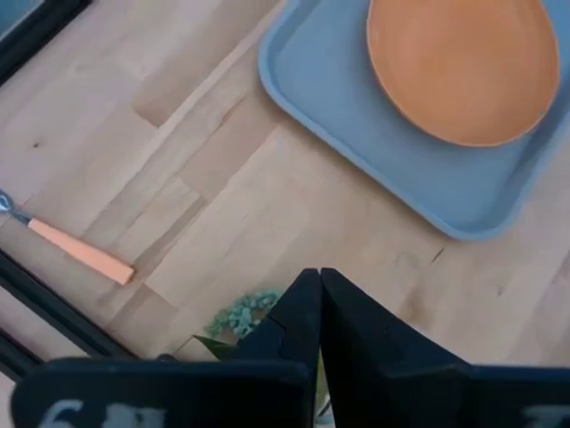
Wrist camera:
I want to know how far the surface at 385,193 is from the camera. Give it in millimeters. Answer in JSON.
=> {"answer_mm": 447}
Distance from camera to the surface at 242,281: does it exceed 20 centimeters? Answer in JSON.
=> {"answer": true}
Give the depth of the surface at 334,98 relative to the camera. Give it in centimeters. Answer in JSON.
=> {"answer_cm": 45.0}
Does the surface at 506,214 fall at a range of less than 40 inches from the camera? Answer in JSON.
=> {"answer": true}
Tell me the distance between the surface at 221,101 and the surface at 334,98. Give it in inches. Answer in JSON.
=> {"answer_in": 5.1}
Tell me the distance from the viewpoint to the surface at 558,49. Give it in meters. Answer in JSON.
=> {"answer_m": 0.521}
